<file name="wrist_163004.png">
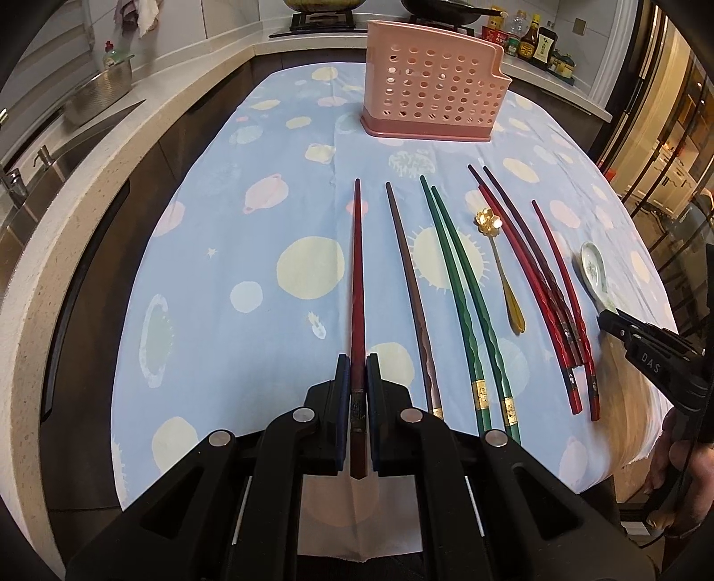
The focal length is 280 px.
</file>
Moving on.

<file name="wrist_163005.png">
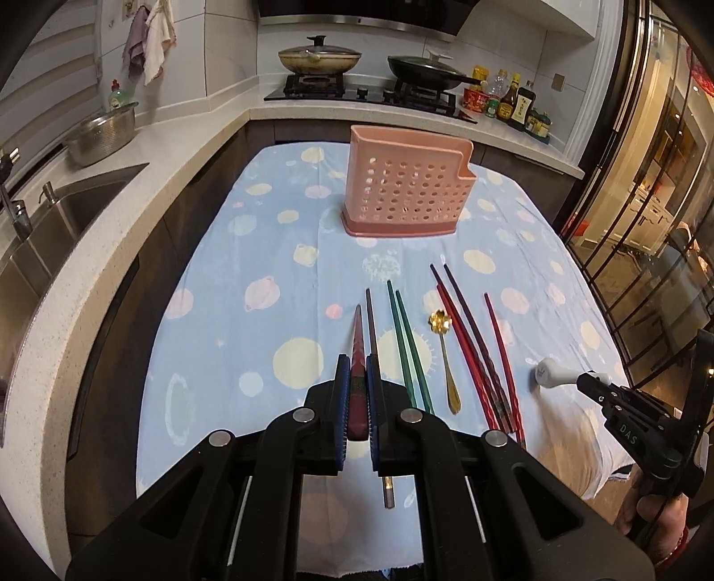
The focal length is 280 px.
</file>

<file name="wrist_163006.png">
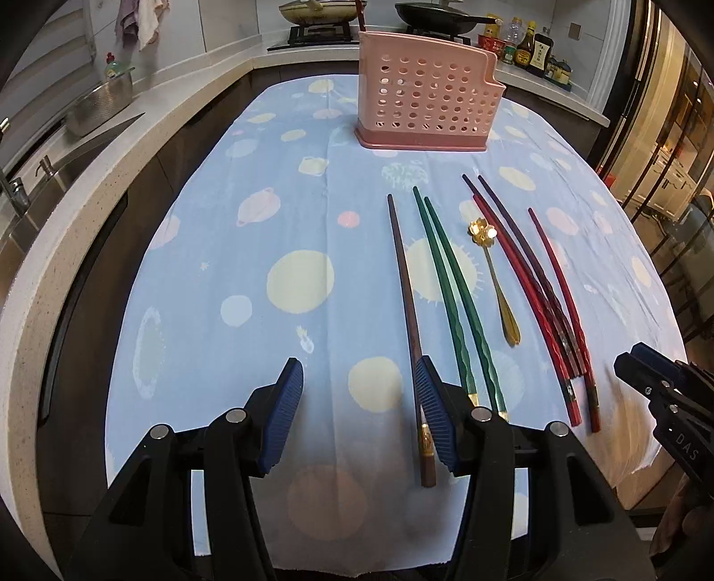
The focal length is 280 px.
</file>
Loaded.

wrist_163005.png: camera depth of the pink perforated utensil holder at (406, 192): 343 millimeters.
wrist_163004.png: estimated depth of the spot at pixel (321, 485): 128 millimeters.
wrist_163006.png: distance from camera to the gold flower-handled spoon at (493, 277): 207 millimeters.
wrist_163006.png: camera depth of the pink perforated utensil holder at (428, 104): 260 millimeters.
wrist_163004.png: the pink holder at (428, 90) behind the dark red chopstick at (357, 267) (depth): 46 millimeters.
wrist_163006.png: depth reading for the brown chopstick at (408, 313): 187 millimeters.
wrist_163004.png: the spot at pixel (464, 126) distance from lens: 295 millimeters.
